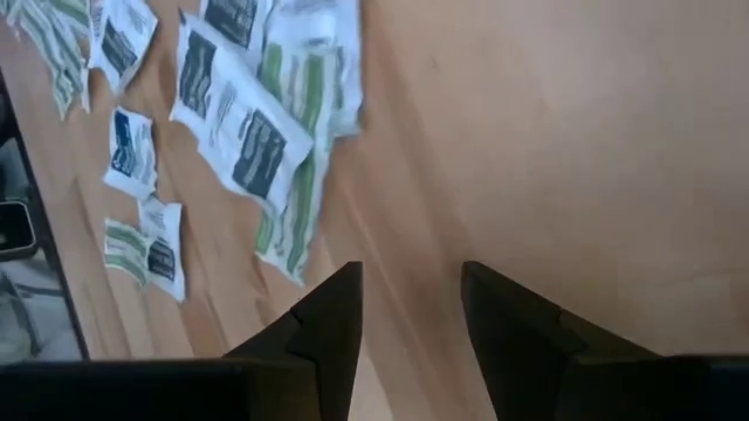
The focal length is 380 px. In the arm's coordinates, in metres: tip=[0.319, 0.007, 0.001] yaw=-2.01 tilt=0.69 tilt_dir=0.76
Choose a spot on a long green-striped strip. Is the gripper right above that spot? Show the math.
Long green-striped strip: pixel (306, 173)
Going straight down, the gripper lands at: (431, 270)
Error right in the image ≈ -0.046 m
Error up in the image ≈ 0.029 m
Image right, in the arm's axes = (cos(yaw), sin(yaw)) = (cos(-2.01), sin(-2.01)) = (-0.425, -0.905)
Image up, in the arm's axes = (-sin(yaw), cos(yaw)) = (0.905, -0.425)
Move = error right · image right + error up · image up = -0.046 · (-0.425, -0.905) + 0.029 · (0.905, -0.425) = (0.046, 0.029) m
Target = tip + move = (0.319, 0.007) + (0.046, 0.029) = (0.365, 0.036) m
Length of the move = √(0.046² + 0.029²) = 0.054 m
Lined up (within 0.02 m)? 0.054 ≥ 0.02, so no
